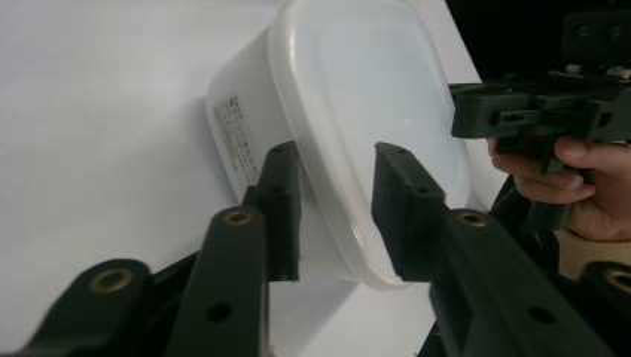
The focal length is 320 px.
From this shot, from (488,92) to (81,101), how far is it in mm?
190

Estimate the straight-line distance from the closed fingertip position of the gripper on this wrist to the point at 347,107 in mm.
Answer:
22

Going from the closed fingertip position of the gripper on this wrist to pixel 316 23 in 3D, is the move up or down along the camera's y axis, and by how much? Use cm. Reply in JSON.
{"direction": "up", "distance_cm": 4.8}

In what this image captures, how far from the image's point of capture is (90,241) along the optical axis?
0.352ft

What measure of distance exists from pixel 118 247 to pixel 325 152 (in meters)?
0.080

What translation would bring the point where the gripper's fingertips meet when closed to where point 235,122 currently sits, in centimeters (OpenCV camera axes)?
(-3.5, -1.7, 1.7)

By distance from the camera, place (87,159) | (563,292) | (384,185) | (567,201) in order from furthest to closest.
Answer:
1. (567,201)
2. (87,159)
3. (384,185)
4. (563,292)

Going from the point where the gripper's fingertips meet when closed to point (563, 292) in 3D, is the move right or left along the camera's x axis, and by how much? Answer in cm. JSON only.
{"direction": "right", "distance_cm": 4.4}

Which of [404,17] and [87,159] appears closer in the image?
[87,159]

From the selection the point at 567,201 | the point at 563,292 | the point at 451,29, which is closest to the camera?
the point at 563,292

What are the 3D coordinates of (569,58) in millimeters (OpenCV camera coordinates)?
(174, -82, 219)

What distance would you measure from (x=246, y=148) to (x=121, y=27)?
0.076 m

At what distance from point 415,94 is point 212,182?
10.8 centimetres

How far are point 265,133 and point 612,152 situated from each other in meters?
0.196

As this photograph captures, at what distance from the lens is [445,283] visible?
0.069 m

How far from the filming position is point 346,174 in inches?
4.11

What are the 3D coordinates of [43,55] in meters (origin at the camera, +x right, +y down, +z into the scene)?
(-0.096, -0.043, 0.113)

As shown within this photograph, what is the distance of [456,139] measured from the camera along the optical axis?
188mm

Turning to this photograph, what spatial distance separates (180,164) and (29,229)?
54 millimetres

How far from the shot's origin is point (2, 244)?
9.3cm

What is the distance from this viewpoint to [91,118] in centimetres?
11.8

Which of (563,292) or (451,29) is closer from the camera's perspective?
(563,292)

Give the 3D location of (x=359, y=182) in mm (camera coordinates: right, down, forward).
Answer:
(15, 1, 109)

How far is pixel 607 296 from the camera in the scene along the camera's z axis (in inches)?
2.16

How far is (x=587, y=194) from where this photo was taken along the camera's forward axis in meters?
0.214

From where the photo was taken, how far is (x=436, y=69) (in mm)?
184

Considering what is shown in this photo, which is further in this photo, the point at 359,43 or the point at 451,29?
the point at 451,29
